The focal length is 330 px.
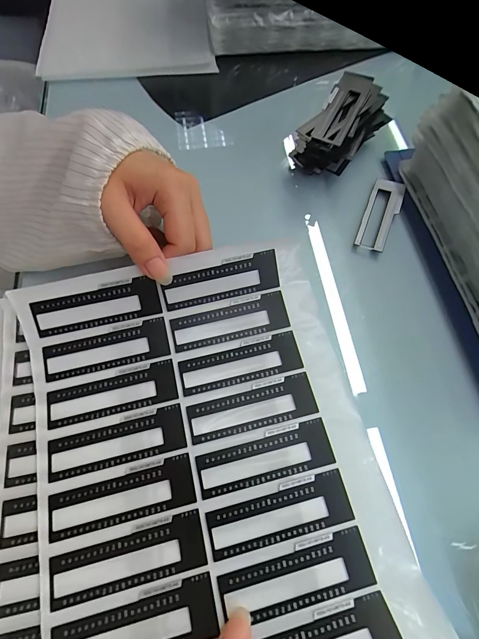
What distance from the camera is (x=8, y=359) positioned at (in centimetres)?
24.1

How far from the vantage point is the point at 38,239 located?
24.5 centimetres

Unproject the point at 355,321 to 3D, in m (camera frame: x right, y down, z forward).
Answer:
(0.098, 0.002, 0.281)

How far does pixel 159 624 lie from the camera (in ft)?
0.59

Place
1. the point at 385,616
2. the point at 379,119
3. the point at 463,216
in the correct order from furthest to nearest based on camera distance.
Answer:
1. the point at 379,119
2. the point at 463,216
3. the point at 385,616

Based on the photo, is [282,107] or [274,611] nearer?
[274,611]

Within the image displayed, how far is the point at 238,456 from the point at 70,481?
10.6 cm

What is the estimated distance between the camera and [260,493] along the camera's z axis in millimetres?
205

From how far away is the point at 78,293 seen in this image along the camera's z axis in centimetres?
23.4

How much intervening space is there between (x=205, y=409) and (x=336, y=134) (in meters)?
0.24

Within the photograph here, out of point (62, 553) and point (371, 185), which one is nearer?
point (62, 553)

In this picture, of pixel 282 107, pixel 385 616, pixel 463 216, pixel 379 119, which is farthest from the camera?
pixel 282 107

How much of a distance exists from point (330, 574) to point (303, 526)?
0.089 ft

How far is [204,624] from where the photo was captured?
0.589 ft

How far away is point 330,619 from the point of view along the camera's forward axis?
0.18 metres

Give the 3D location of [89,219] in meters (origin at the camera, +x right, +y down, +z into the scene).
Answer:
(-0.098, -0.066, 0.218)

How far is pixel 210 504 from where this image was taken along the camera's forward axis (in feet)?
0.67

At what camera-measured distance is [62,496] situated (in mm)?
203

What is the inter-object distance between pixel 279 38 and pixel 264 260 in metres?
0.31

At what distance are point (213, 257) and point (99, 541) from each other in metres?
0.19

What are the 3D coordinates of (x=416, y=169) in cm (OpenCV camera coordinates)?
(16.7, -14.1, 31.1)

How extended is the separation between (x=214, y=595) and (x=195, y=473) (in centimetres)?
6.3

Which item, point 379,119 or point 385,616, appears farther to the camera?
point 379,119
